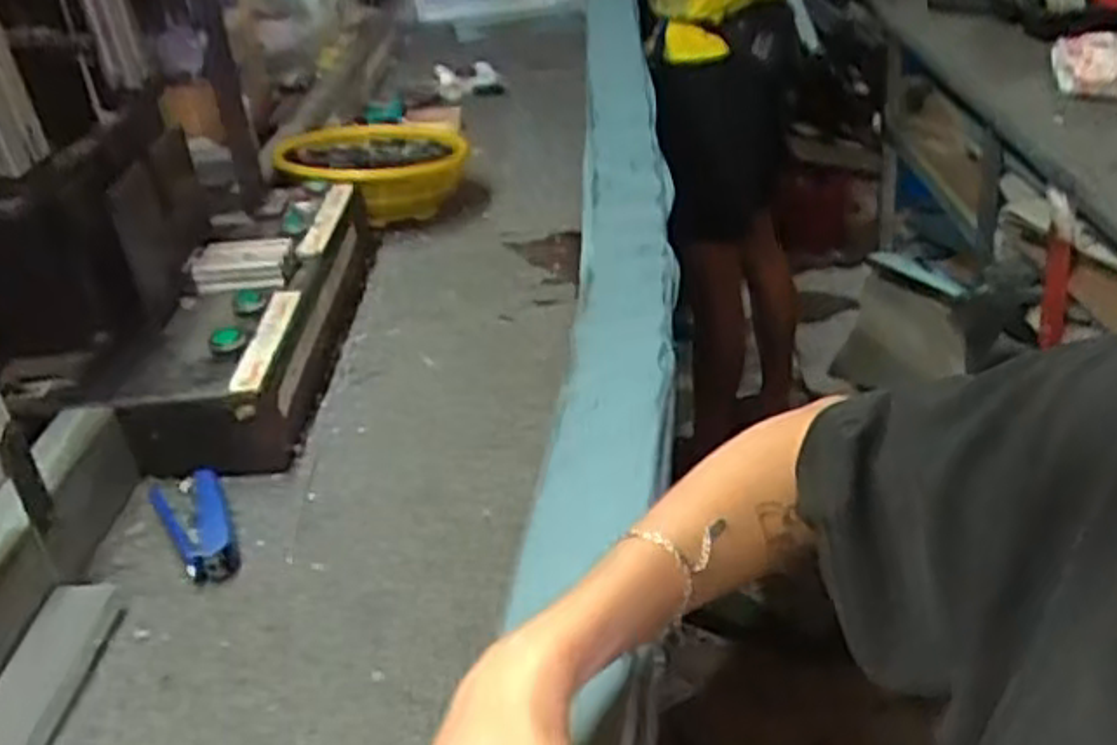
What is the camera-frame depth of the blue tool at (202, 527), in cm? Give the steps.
Opposite edges: (193, 474), (229, 577)
True size across the line of sight ≈ 8.2 cm
Size in the image = √((229 − 193)² + (577 − 474)²) = 109 px
Focal length ≈ 1000 px
Distance from the camera = focal length × true size ÷ size in the image = 1000 × 8.2 ÷ 109 = 75.2 cm
